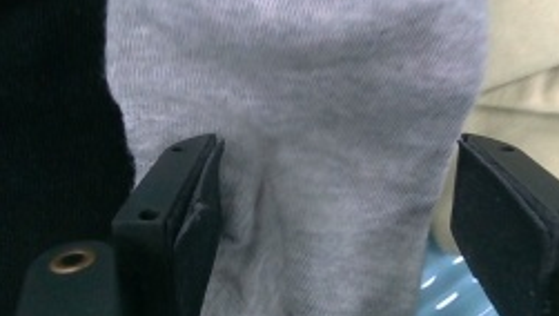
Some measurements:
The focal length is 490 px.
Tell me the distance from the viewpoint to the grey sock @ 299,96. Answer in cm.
11.0 cm.
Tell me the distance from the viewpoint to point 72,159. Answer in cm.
10.8 cm.
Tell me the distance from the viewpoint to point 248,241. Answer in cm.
11.0 cm.
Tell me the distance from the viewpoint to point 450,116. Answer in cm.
10.5 cm.
